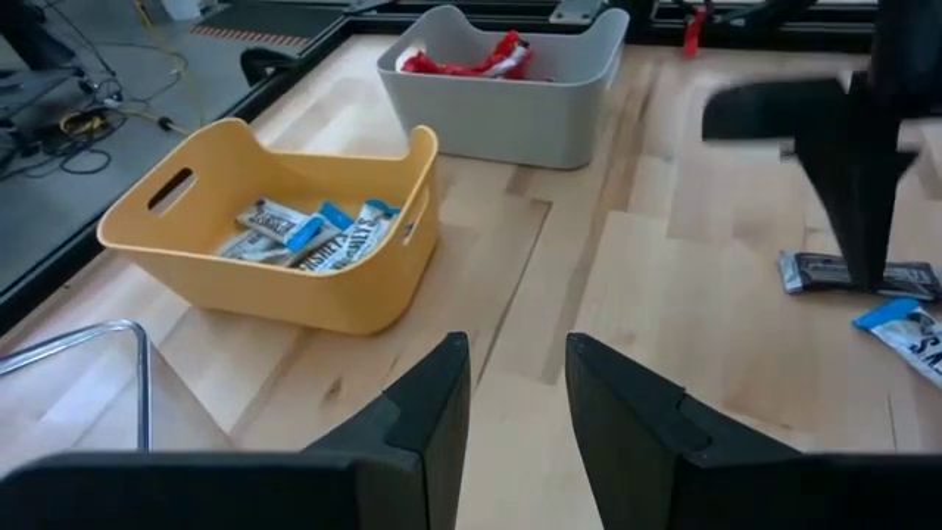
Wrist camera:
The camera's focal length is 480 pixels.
How far must I translate sideways so my jaws align with the orange basket at (x=281, y=237)? Roughly is fine.
Answer: Left 16 centimeters
Along the approach direction, how far is the orange basket at (x=281, y=237) past the fingertips? Roughly is fine.
Answer: 25 centimeters
Along the approach vector, what's the offset from the TCP to the grey basket at (x=493, y=121)? Roughly is fine.
Answer: 31 centimeters
Should the arm shift up or down, in the image from its camera, to be aimed at the grey basket at (x=493, y=121)?
Answer: Up
